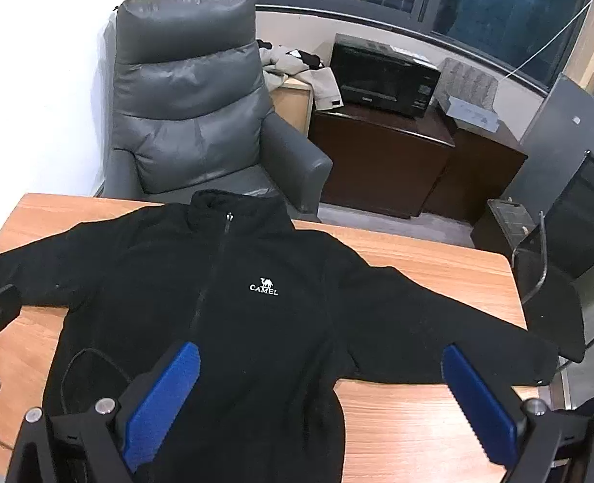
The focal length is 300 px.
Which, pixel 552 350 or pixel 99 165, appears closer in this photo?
pixel 552 350

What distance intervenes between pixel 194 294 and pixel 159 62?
84.6cm

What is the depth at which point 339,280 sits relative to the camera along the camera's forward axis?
52.6cm

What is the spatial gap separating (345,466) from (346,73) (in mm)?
1404

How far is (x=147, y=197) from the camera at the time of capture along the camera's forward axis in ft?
3.35

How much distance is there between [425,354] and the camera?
0.45m

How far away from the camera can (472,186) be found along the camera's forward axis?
1507mm

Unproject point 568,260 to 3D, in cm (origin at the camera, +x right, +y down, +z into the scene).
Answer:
(134.2, 7.3, 101.7)

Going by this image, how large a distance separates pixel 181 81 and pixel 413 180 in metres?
1.18

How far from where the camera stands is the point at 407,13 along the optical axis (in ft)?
3.89

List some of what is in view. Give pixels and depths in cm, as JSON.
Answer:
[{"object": "table", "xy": [429, 265], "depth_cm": 57.7}, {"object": "black office chair", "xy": [574, 236], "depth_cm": 93.7}]

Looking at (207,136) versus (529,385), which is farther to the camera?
(207,136)

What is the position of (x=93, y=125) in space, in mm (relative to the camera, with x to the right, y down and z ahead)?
(-809, -464, 909)

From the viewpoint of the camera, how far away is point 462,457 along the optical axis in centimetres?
33.6

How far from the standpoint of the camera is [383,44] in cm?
127.4

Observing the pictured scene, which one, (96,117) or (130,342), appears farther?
(96,117)

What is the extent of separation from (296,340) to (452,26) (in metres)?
1.78

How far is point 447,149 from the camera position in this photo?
126.8 centimetres
